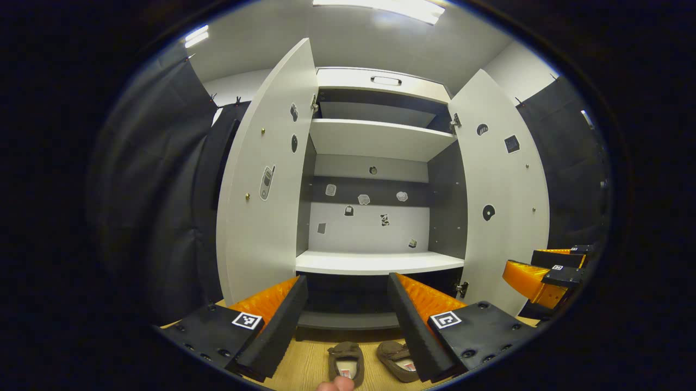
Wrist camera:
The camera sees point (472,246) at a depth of 14in.
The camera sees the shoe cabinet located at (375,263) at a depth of 18in.
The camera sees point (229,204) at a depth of 6in.
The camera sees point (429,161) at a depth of 27in.
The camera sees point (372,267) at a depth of 16in.
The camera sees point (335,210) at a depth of 27in.
